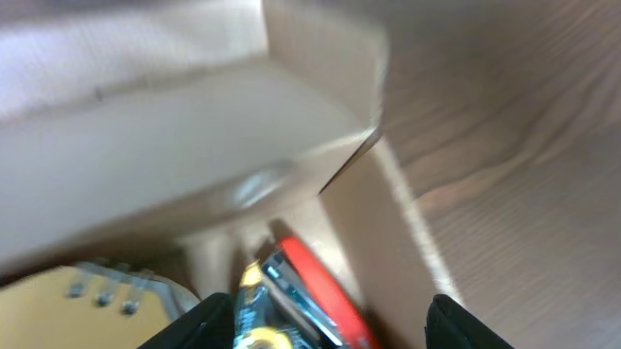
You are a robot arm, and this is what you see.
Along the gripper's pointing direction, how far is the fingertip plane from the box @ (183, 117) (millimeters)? 94 mm.
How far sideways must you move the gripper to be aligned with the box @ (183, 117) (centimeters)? 7.0 cm to the left.
